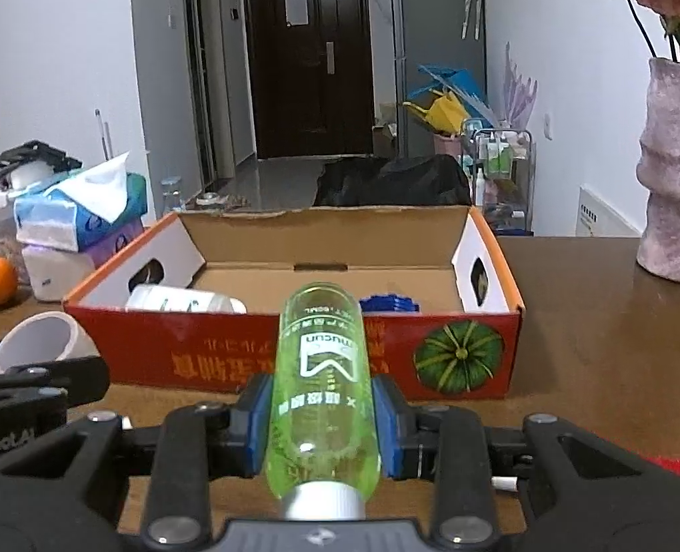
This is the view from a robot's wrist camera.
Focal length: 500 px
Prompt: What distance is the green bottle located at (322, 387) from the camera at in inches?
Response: 5.0 inches

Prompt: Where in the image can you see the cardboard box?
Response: (233, 351)

